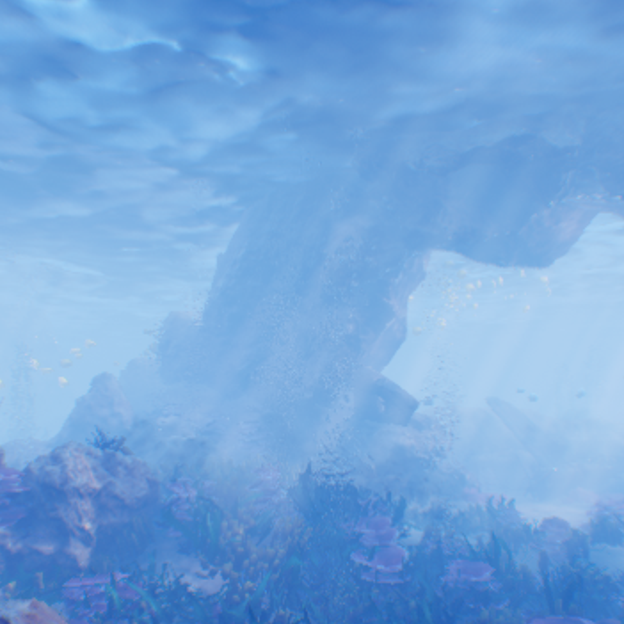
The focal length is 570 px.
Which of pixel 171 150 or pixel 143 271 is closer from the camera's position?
pixel 171 150

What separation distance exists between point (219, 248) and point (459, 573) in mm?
25406

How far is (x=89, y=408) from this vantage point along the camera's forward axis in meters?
23.0

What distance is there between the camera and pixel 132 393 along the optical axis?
31846 mm

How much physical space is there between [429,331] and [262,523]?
6914 cm

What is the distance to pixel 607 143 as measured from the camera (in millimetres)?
17138

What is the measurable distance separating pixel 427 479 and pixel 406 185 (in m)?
11.7

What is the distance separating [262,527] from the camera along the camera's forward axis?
39.6 feet

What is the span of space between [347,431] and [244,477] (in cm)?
758

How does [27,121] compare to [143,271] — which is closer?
[27,121]

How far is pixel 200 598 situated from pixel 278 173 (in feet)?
54.4

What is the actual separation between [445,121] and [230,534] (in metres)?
13.9

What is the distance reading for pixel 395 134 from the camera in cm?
1920

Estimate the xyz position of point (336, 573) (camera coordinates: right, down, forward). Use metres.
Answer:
(0.51, 5.41, 11.23)

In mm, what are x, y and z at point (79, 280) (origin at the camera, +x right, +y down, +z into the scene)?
(-17226, -2139, 42281)

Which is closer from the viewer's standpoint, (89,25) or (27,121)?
(89,25)

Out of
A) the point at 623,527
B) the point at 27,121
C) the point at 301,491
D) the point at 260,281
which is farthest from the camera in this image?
the point at 260,281

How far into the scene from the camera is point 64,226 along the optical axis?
1144 inches

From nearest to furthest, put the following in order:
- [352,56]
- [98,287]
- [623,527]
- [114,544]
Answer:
1. [114,544]
2. [352,56]
3. [623,527]
4. [98,287]

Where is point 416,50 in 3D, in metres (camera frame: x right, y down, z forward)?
(2.57, -6.33, 14.74)

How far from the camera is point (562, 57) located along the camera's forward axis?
1509 centimetres

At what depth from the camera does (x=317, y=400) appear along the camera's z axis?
74.4 ft

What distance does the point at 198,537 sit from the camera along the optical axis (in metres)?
11.5
